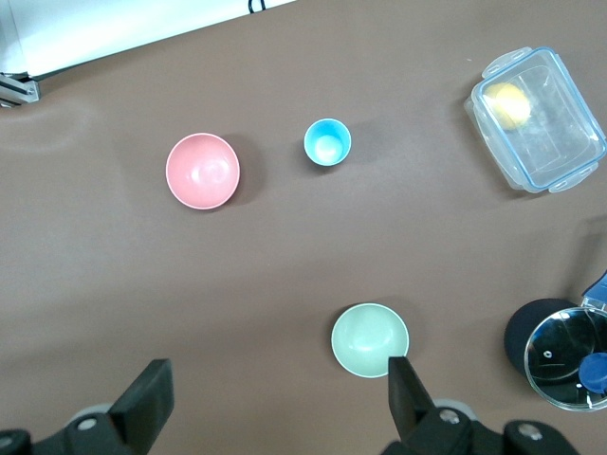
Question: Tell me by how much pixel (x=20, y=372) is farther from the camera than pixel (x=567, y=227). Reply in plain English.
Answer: It's 10.9 cm farther away.

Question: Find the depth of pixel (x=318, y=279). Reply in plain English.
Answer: 70.0 cm from the camera.

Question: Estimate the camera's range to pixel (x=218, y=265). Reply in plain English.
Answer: Somewhere near 71.5 cm.

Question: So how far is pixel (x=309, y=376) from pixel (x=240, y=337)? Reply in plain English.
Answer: Straight line: 15.5 cm.

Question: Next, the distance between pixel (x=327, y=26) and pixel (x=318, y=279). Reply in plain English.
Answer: I get 47.0 cm.

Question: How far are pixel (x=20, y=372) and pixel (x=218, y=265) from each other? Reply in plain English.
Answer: 48.9 cm or so.

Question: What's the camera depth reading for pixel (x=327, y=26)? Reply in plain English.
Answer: Estimated at 67.0 cm.

